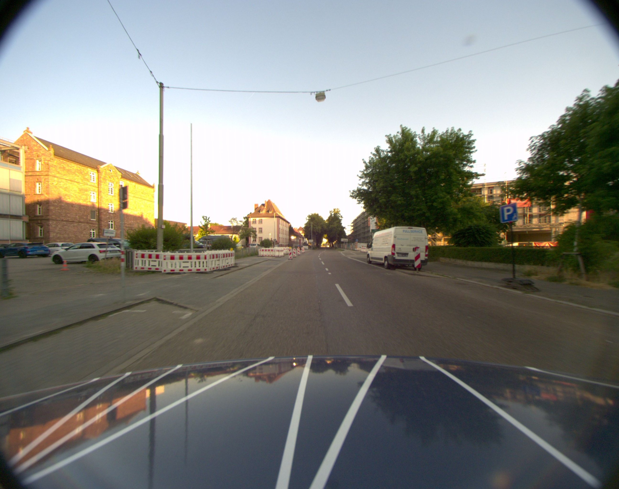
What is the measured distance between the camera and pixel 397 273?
11.8 meters

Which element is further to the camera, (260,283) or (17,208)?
(17,208)

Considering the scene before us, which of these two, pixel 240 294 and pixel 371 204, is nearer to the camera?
pixel 240 294

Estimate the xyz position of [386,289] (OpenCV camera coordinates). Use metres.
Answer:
(2.70, 1.53, 7.80)

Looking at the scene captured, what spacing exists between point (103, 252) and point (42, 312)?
11.5 m

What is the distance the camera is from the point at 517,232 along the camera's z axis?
152 ft

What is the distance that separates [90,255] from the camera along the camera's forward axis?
14.1 meters

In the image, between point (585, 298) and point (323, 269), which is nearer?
point (585, 298)

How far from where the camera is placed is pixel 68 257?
46.5 ft

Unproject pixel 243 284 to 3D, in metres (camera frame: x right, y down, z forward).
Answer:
(-2.93, 1.63, 9.50)

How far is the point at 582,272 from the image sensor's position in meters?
7.71

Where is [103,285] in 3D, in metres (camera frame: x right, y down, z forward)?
(-8.30, 1.54, 8.70)

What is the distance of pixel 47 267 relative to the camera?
44.7 feet

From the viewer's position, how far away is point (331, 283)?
9414mm

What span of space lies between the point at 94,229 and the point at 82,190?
25.6 feet

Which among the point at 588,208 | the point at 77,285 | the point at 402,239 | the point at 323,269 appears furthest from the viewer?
the point at 323,269

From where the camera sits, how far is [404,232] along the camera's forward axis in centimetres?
1207

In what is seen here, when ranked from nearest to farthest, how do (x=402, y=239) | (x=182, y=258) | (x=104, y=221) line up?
1. (x=182, y=258)
2. (x=402, y=239)
3. (x=104, y=221)

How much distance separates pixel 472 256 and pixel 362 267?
721 centimetres

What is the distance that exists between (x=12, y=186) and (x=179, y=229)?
38.4m

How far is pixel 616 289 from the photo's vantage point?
6.82m

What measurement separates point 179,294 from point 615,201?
14643mm

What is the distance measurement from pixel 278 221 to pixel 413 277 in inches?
2740
